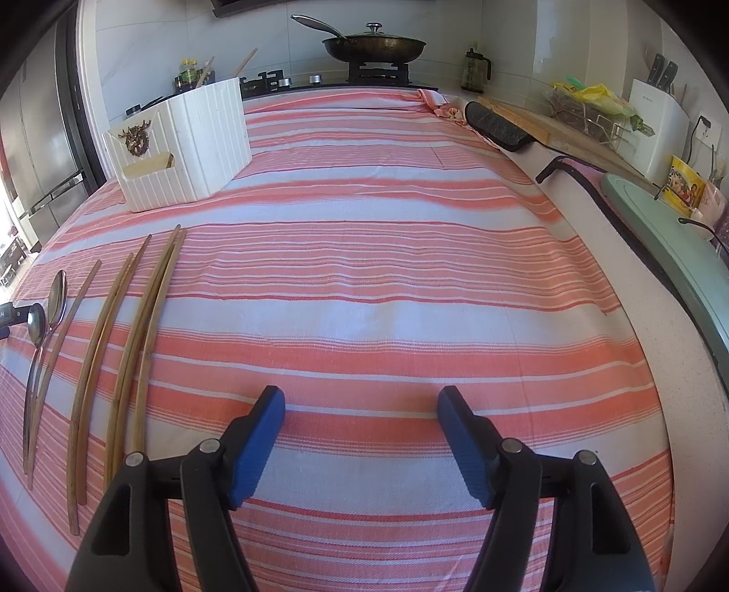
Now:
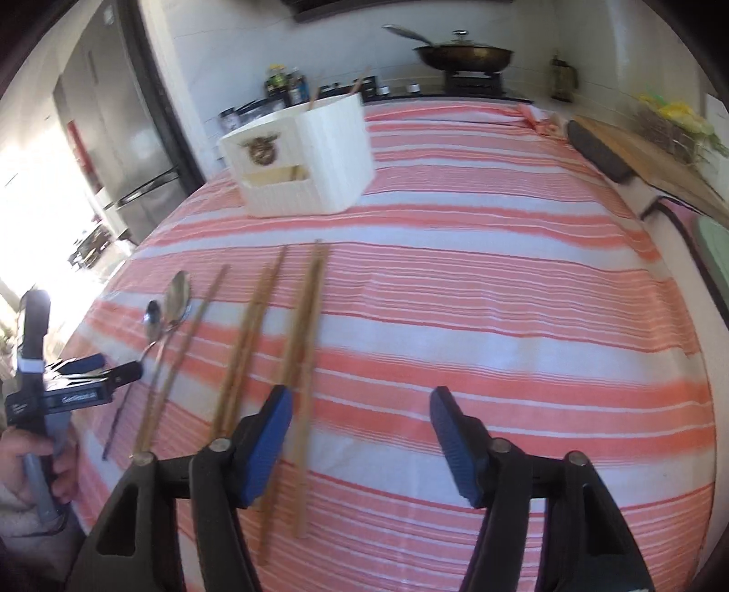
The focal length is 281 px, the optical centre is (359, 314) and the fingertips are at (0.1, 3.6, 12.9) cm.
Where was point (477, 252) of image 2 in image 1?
[336, 220]
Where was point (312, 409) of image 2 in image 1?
[147, 397]
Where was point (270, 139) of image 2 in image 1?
[144, 127]
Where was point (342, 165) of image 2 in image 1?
[211, 149]
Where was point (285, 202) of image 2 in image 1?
[158, 193]
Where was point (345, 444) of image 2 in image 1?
[175, 432]
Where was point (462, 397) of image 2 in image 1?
[299, 375]
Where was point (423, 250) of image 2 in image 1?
[276, 224]
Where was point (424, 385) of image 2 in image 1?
[256, 363]
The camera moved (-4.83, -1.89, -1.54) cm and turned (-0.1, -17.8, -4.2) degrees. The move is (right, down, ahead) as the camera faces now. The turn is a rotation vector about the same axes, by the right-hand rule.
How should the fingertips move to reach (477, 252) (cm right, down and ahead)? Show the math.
Same point in image 1: (336, 220)
Lens distortion: too large to triangulate
Depth by eye: about 21.6 cm
Right of the camera: about 9.9 cm
Down from the camera: about -5.3 cm
Offset = (right, down, depth) - fingertips = (9.9, -5.3, 21.6) - (0.1, 3.6, 12.9) = (9.8, -8.9, 8.7) cm
If I closed now, would that point be between the fingertips? no
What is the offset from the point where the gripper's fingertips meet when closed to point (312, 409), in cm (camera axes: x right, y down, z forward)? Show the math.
Same point in image 1: (147, 397)
Lens distortion: too large to triangulate
Depth by eye: about 16.0 cm
Right of the camera: about -2.8 cm
Down from the camera: about 5.7 cm
Offset = (right, down, depth) - fingertips = (-2.8, 5.7, 16.0) - (0.1, 3.6, 12.9) = (-2.9, 2.1, 3.1) cm
If I closed now, would that point be between the fingertips? no
